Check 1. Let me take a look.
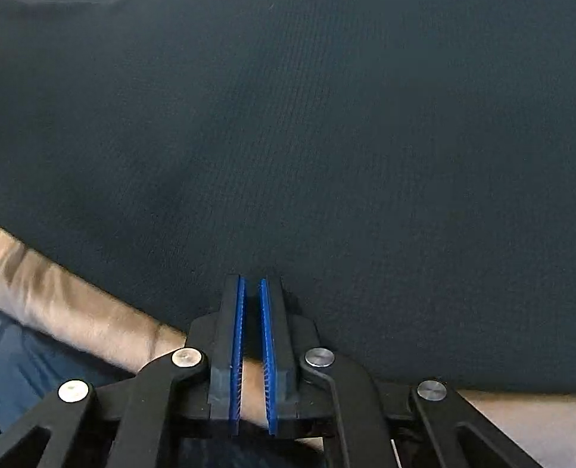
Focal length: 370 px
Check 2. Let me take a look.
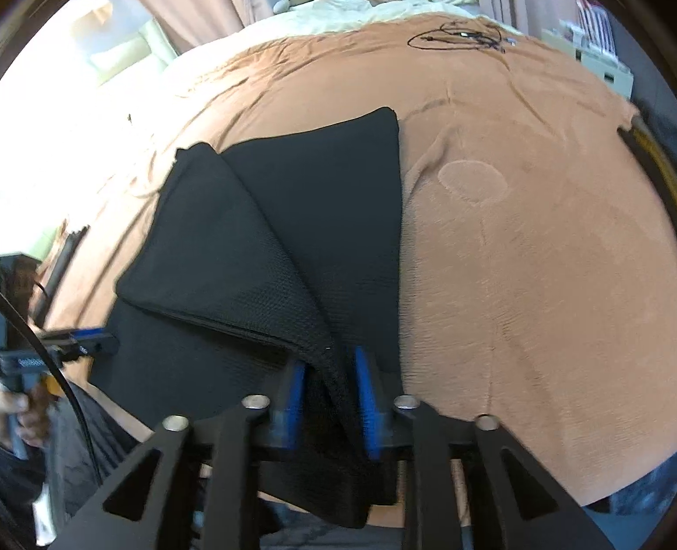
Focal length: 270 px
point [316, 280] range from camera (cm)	18
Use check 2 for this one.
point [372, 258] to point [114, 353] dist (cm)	26
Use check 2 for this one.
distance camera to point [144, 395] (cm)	17
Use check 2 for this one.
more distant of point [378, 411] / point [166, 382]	point [166, 382]
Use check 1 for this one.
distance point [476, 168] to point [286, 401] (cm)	11
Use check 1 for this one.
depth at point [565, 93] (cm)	13
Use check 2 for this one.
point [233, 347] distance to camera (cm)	16
